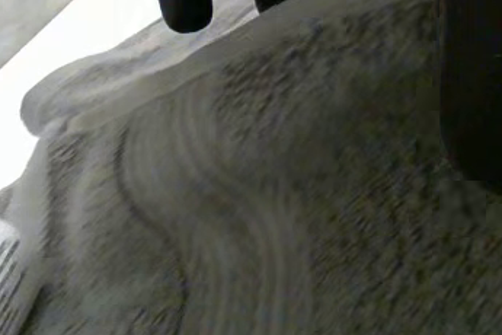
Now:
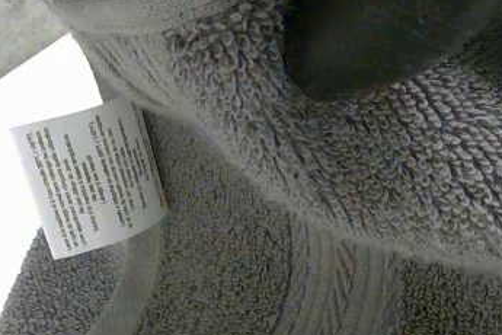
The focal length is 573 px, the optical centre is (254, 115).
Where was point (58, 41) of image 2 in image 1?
out of view
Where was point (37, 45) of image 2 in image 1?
out of view
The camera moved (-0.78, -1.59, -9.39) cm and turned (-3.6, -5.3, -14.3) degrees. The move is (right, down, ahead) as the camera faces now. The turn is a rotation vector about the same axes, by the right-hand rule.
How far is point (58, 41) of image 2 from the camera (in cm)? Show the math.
Same point in image 1: out of view, so can't triangulate
Depth by eye ≈ 76.0 cm
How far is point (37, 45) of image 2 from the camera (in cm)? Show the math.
Same point in image 1: out of view, so can't triangulate
Depth by eye ≈ 75.0 cm
